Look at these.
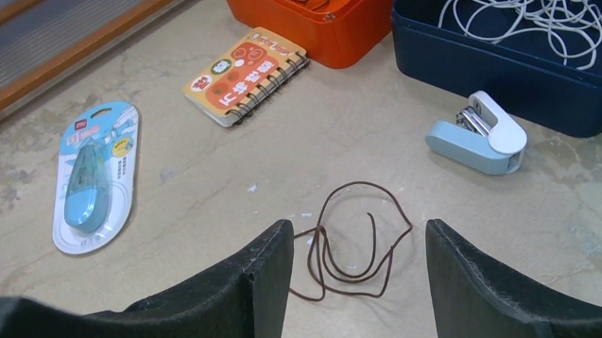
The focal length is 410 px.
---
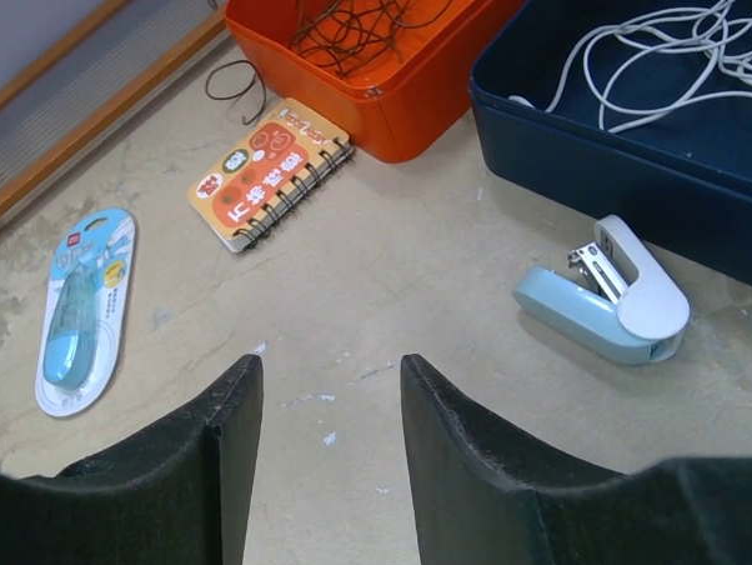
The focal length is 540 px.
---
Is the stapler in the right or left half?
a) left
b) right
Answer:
b)
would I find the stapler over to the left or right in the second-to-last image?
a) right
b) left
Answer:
a)
